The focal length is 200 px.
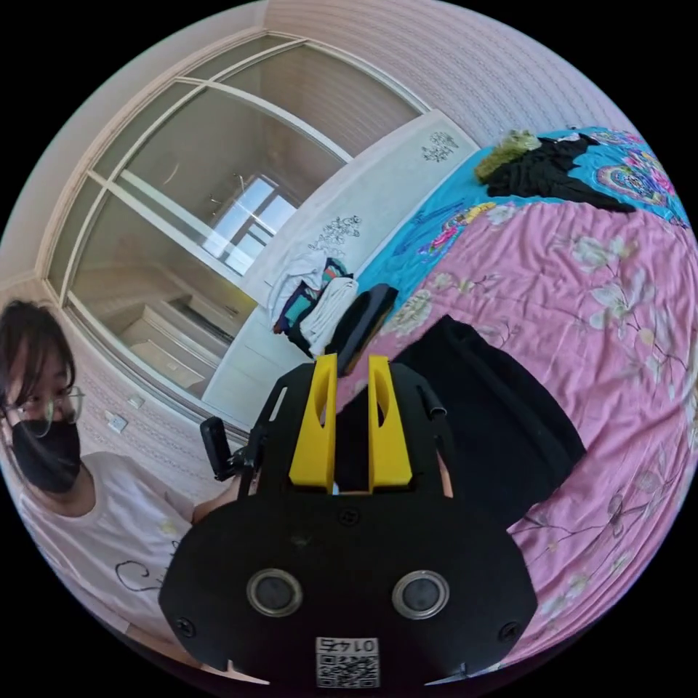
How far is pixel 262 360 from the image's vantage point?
142.6 cm

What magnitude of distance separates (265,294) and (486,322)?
1.154 m

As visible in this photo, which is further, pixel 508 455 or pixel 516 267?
pixel 516 267

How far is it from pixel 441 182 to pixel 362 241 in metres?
0.815

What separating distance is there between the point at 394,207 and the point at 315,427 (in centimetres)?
145.2

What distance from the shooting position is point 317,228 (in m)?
1.053

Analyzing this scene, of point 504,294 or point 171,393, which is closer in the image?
point 504,294

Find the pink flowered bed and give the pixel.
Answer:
[619, 305]

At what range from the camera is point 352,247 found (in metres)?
1.129

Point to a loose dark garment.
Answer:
(552, 171)

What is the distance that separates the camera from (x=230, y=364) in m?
1.367

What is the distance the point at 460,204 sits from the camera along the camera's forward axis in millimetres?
785

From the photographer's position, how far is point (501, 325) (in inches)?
13.88

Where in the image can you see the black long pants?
(495, 428)

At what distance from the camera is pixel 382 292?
2.457 feet

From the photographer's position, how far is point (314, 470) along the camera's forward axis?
0.061 m

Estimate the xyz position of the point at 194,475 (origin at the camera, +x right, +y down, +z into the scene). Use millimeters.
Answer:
(-1091, 840, 1045)

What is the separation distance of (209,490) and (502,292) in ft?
6.120

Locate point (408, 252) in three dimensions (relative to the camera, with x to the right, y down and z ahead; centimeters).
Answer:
(31.0, -54.1, 95.1)
